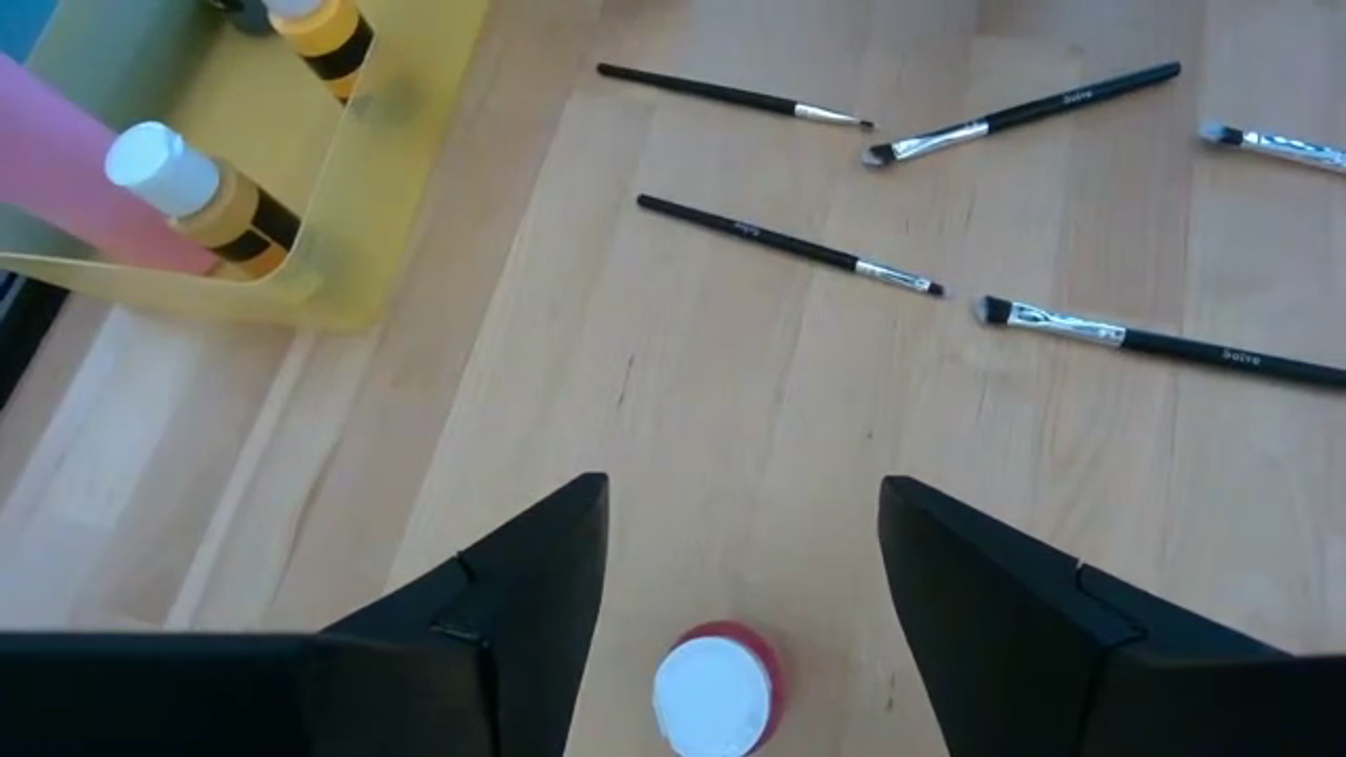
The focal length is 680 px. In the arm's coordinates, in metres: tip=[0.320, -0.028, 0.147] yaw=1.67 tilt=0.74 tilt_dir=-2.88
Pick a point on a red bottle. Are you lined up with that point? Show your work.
Red bottle: at (716, 688)
Spot straight below the gripper: (766, 590)
Error right in the picture ≈ -0.011 m
Error up in the picture ≈ -0.029 m
Picture right, in the arm's axes = (cos(yaw), sin(yaw)) = (cos(1.67), sin(1.67)) = (-0.099, 0.995)
Picture up, in the arm's axes = (-sin(yaw), cos(yaw)) = (-0.995, -0.099)
Move = error right · picture right + error up · picture up = -0.011 · (-0.099, 0.995) + (-0.029) · (-0.995, -0.099) = (0.030, -0.008) m
Target = tip + move = (0.320, -0.028) + (0.030, -0.008) = (0.350, -0.036) m
Length of the move = √(0.030² + (-0.008)²) = 0.031 m
Lined up (within 0.02 m)? 0.031 ≥ 0.02, so no
